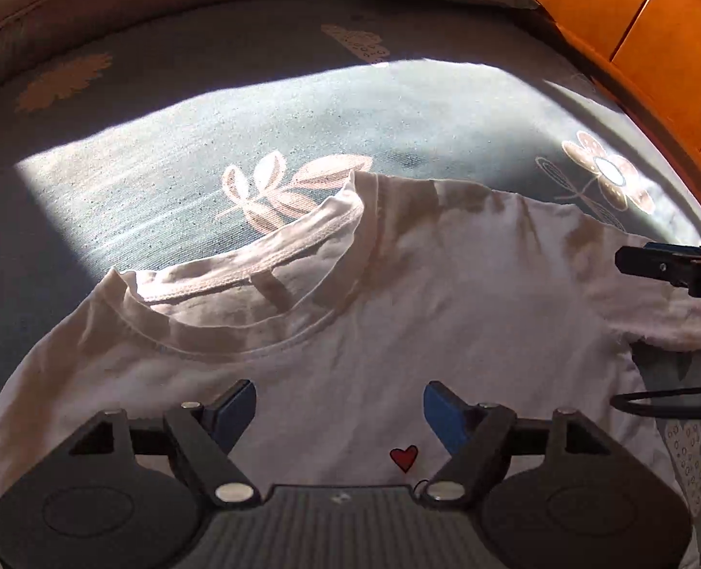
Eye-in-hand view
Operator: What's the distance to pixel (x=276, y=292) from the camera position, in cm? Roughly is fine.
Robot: 21
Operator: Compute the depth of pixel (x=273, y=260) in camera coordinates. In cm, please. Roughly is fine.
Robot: 22
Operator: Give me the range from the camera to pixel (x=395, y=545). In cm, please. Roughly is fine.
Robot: 5
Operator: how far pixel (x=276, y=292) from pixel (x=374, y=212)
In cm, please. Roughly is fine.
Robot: 9
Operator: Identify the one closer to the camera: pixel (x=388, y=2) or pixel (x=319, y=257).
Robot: pixel (x=319, y=257)
